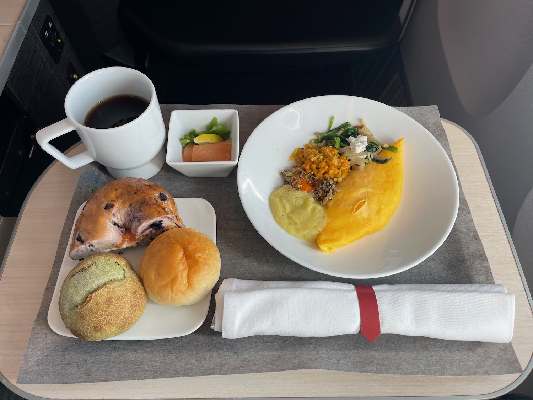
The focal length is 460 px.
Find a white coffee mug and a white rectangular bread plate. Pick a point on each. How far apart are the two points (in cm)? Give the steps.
White coffee mug: at (112, 141), depth: about 39.2 cm
White rectangular bread plate: at (153, 311), depth: about 37.6 cm
Gap across the image: about 14.7 cm
Depth gap = 39.2 - 37.6 = 1.6 cm
Total distance = sqrt(gap across the image^2 + depth gap^2) = sqrt(14.7^2 + 1.6^2) = 14.8 cm
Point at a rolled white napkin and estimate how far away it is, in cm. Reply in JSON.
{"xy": [345, 313], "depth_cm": 36.9}
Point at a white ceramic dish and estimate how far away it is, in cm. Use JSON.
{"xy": [413, 207], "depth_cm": 43.4}
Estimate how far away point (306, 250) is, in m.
0.406
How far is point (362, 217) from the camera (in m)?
0.425
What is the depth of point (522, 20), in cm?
59.3
